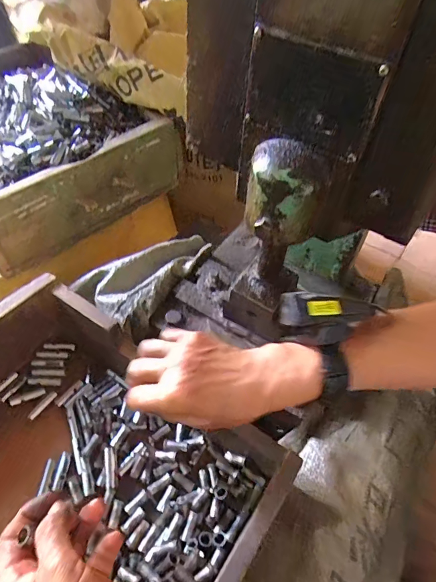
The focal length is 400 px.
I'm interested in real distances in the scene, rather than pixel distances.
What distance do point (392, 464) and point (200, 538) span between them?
213 mm

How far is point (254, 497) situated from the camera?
375 millimetres

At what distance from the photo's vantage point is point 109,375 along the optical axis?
447mm

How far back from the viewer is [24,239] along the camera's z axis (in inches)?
21.56

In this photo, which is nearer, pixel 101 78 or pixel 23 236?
pixel 23 236

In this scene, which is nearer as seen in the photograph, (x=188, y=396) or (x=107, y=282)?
(x=188, y=396)

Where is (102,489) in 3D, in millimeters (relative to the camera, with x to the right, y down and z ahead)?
(-112, 192, 364)

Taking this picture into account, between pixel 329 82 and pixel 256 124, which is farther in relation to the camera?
pixel 256 124

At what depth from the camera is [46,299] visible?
42.9 cm

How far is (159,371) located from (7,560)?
167 mm

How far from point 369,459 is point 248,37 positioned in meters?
0.389

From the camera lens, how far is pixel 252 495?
0.377 metres

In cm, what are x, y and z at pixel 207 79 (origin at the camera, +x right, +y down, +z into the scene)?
(-0.8, -15.5, 30.9)

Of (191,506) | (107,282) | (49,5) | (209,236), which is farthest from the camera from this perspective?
(209,236)

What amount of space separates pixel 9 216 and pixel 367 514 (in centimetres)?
54.1

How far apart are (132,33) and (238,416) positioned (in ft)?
2.402

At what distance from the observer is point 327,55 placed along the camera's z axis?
253 millimetres

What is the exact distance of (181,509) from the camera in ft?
1.152

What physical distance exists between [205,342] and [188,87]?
20.4 centimetres

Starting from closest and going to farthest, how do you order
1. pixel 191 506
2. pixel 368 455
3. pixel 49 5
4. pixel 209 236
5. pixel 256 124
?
pixel 256 124 → pixel 191 506 → pixel 368 455 → pixel 49 5 → pixel 209 236

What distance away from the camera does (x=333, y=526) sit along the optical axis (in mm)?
371

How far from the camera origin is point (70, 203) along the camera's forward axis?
56.9 centimetres

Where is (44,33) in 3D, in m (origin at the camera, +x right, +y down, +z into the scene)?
(-0.247, -0.360, 0.589)
